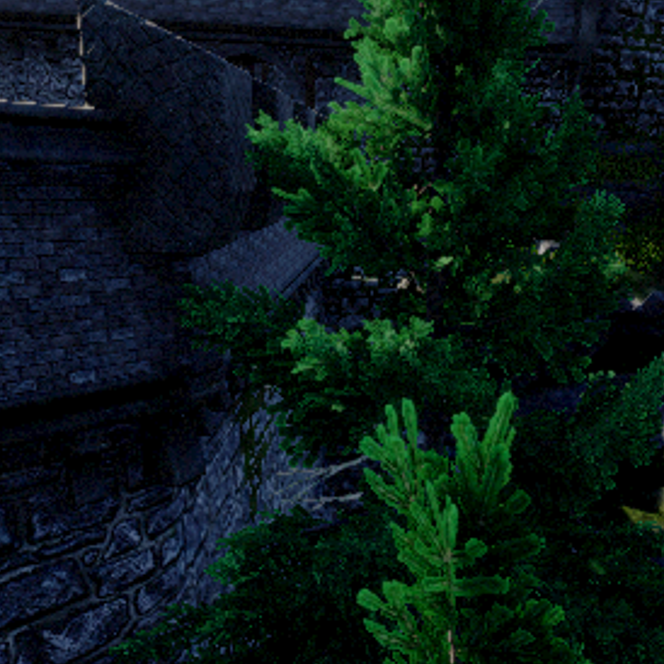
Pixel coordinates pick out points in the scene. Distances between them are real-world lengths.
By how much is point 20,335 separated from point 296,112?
23.8 ft

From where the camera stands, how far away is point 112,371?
319 inches

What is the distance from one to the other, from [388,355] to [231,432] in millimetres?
7264

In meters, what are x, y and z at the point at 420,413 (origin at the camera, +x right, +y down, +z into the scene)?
(0.97, 0.88, 8.17)

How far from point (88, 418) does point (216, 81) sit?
345 cm

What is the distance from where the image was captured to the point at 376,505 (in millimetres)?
6985

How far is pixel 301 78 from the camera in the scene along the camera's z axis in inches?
976

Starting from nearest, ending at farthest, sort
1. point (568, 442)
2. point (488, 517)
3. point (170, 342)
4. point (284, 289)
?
point (488, 517)
point (568, 442)
point (170, 342)
point (284, 289)

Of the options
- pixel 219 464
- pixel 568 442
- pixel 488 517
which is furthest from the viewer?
pixel 219 464

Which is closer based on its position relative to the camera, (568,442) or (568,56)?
(568,442)

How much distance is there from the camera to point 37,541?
8.42 m

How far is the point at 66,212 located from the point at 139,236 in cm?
64

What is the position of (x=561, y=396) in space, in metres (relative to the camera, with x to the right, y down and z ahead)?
(4.58, 1.29, 14.82)

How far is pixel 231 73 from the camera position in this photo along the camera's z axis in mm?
7855

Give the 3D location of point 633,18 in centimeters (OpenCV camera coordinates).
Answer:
(1041, -1075, 2584)

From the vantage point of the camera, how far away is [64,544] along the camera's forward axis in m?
8.60

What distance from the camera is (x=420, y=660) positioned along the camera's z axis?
9.83 ft

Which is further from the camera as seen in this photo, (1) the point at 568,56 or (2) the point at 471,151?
(1) the point at 568,56

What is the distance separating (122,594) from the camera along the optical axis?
29.9 feet

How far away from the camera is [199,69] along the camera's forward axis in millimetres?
7555

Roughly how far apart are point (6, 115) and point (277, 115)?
13.4 ft

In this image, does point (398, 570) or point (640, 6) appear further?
point (640, 6)

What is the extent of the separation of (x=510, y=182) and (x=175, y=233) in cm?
330
